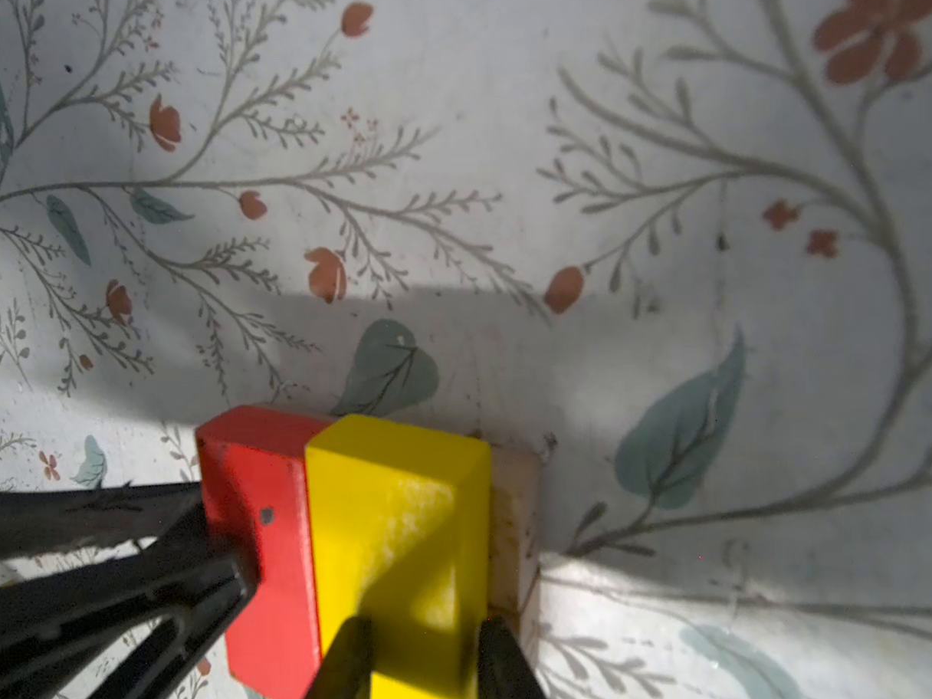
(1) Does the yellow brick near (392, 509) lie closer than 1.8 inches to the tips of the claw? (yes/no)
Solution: Yes
